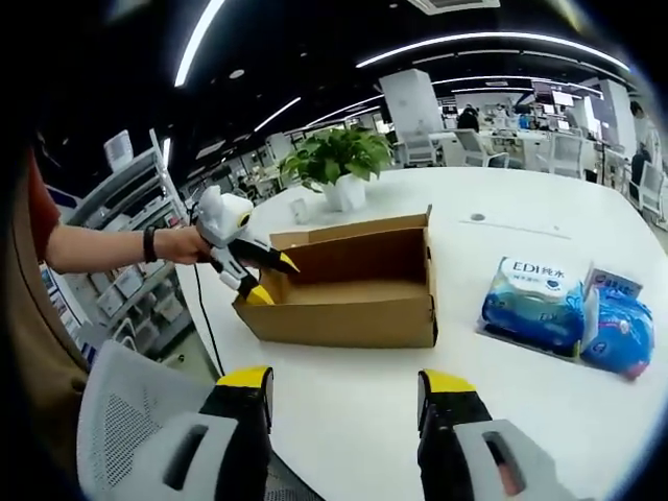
Depth of the potted plant at <340, 168> from the viewer?
Answer: 65cm.
Depth of pixel <491, 396> from the viewer?
Answer: 17cm.
Depth of pixel <285, 394> from the viewer?
Answer: 25cm.
